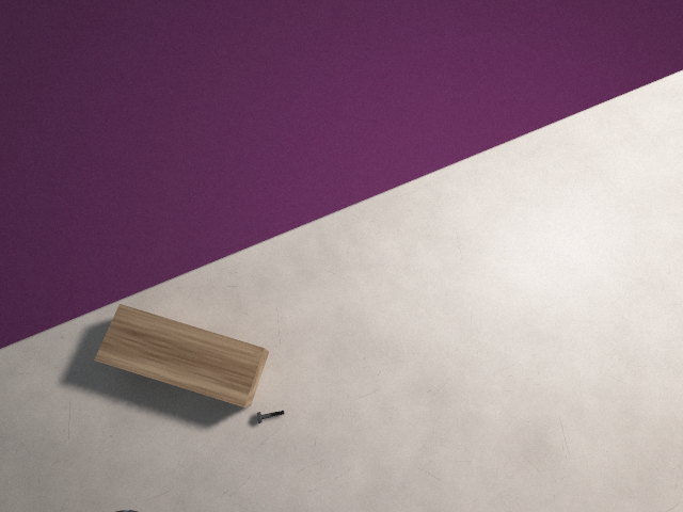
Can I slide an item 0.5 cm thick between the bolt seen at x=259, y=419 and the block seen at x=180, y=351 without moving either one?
yes

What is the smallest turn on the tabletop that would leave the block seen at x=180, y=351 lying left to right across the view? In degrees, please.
16

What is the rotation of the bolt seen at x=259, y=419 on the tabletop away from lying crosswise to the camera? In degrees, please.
12

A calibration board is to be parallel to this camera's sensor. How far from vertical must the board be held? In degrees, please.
73

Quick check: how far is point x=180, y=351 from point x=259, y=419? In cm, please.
9.2

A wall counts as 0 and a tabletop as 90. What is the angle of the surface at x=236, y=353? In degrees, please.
90

